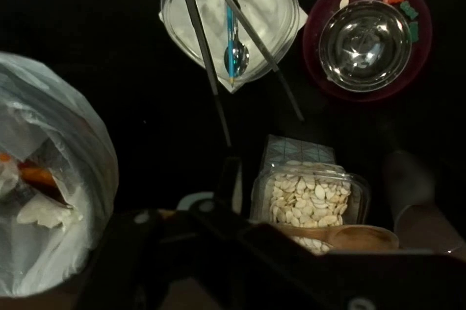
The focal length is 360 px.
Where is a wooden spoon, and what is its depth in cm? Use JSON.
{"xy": [351, 237], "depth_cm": 44.0}
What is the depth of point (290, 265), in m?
0.083
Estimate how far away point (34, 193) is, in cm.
48.6
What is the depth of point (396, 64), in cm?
49.0
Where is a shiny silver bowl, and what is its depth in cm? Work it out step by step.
Pixel: (365, 43)
Opposite edges: (319, 46), (411, 46)
Size in the image = 411 − 319 = 92 px
True size ≈ 12.1 cm
Distance from the camera = focal length × true size ÷ size in the image = 360 × 12.1 ÷ 92 = 47.3 cm
